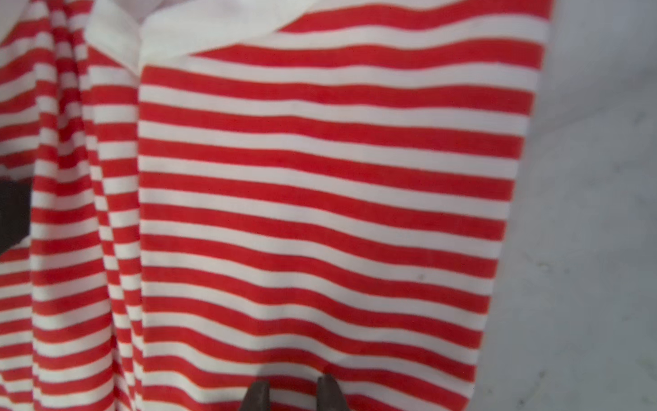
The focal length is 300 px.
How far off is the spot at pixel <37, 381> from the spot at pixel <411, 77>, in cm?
15.0 cm
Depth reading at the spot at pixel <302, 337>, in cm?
8.7 cm
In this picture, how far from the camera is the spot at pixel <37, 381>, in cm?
9.2 cm
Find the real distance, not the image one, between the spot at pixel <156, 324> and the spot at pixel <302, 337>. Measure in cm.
4.7 cm
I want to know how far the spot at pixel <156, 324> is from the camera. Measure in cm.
8.9 cm
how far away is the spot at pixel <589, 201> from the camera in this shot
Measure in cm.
8.4 cm
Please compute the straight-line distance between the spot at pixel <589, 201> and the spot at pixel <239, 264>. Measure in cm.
9.1 cm
